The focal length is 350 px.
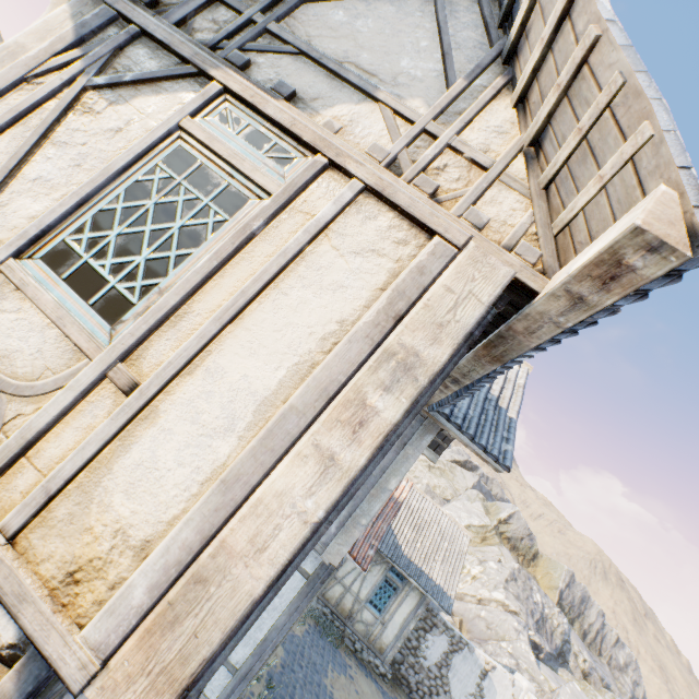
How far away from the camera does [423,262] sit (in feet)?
6.91

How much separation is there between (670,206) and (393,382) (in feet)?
4.59

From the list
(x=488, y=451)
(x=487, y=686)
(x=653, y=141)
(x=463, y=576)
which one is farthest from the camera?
(x=463, y=576)

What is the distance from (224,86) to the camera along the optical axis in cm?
249

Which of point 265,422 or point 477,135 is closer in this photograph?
point 265,422

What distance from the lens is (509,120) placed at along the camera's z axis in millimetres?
2613

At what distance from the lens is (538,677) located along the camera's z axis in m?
18.1

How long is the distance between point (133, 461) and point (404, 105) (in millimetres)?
2957

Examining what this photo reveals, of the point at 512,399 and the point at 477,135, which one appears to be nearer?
the point at 477,135

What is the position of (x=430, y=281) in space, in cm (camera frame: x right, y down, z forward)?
(48, -40, 207)

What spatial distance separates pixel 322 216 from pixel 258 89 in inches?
51.5

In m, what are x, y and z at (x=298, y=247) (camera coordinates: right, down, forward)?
(-0.31, -0.62, 2.13)

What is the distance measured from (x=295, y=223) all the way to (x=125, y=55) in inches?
78.5

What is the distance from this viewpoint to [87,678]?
1520mm

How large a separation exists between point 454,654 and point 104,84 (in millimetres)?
19839

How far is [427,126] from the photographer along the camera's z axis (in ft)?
8.37

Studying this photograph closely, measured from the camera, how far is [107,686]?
1.55 meters

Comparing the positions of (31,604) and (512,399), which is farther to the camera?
(512,399)

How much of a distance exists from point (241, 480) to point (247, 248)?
4.44 ft

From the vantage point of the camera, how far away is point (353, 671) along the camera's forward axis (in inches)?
484

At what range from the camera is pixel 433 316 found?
205cm

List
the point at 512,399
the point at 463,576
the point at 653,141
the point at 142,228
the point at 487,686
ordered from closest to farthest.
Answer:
the point at 653,141, the point at 142,228, the point at 512,399, the point at 487,686, the point at 463,576

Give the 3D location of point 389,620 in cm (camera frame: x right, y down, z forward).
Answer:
(160, 1087, 1400)
